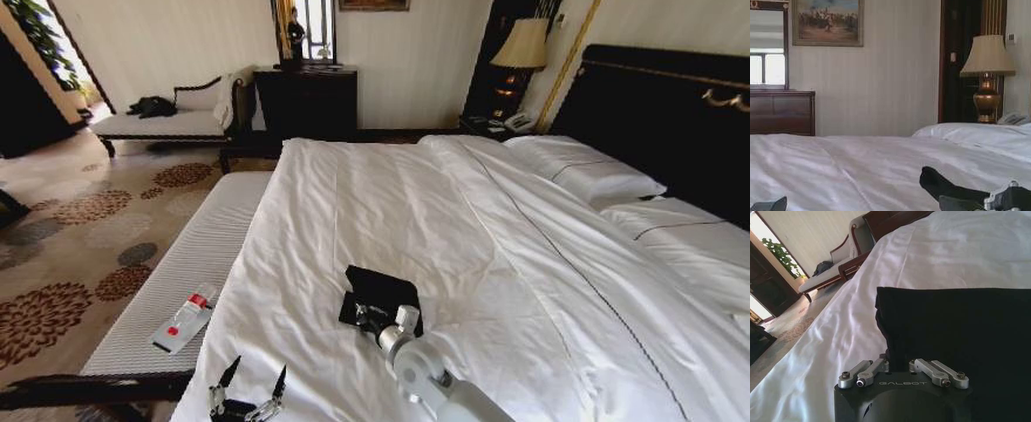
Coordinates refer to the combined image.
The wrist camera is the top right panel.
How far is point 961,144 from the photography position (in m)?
1.62

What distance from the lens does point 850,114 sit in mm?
3879

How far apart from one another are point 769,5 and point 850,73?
114.7 centimetres

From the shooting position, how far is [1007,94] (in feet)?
10.07

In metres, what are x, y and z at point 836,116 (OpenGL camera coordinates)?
(-0.628, -0.124, -3.823)

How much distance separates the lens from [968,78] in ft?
13.51

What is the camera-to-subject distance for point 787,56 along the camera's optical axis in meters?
3.55

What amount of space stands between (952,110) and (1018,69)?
127.9cm

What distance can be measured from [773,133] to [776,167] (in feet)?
7.34

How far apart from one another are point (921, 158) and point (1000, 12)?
2345 millimetres

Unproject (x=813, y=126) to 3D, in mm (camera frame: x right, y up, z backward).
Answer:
(-766, -207, -3254)

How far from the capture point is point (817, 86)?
3.74 meters

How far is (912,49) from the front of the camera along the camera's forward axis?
411.9 cm

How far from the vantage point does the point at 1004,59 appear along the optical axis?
9.318 ft

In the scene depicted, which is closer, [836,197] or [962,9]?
[836,197]

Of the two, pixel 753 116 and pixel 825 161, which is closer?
pixel 825 161

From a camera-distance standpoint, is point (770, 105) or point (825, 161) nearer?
point (825, 161)

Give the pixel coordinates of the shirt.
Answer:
[946, 181]
